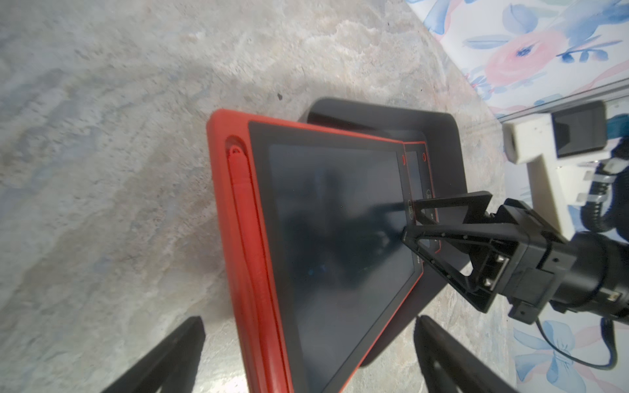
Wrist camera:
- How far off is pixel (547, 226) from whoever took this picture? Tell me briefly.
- Pixel (547, 226) lies at roughly 17.3 centimeters from the camera.
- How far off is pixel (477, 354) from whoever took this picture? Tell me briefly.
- Pixel (477, 354) lies at roughly 38.8 centimeters from the camera.
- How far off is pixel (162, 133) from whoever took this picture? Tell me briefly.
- Pixel (162, 133) lies at roughly 12.9 centimeters from the camera.
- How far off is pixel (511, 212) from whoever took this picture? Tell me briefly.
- Pixel (511, 212) lies at roughly 19.1 centimeters from the camera.
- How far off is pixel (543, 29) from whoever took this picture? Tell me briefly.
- Pixel (543, 29) lies at roughly 39.3 centimeters from the camera.
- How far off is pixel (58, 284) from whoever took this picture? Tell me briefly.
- Pixel (58, 284) lies at roughly 10.0 centimeters from the camera.
